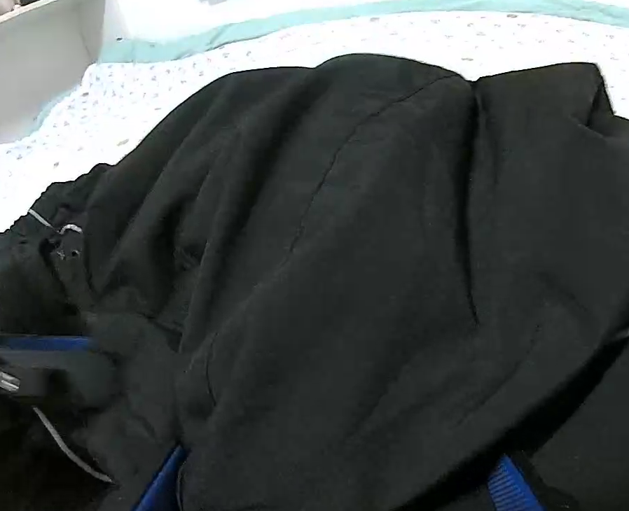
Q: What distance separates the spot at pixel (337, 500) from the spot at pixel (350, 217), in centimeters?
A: Around 7.5 centimeters, point to point.
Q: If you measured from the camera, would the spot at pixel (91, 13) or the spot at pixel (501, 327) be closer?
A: It looks like the spot at pixel (501, 327) is nearer.
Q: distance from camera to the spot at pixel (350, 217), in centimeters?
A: Approximately 12.1 centimeters.
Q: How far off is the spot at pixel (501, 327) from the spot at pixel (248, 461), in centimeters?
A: About 7.4 centimeters, straight-line.
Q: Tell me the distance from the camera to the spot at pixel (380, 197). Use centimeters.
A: Looks like 12.4 centimeters.
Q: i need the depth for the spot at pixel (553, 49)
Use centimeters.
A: I'd say 50.7 centimeters.
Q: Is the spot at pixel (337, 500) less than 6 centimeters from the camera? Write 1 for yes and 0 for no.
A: 0
